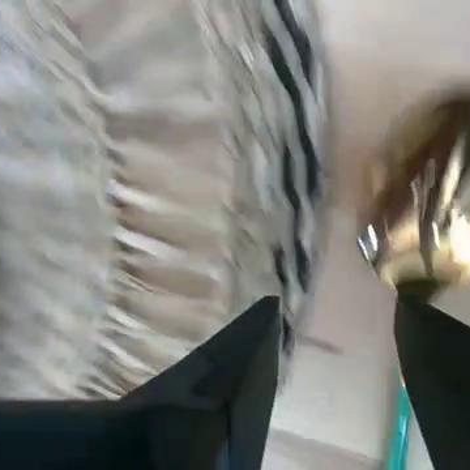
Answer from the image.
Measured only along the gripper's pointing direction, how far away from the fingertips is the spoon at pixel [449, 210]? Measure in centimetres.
0.9cm.
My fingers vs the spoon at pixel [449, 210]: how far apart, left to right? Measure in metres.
0.029m to the right.
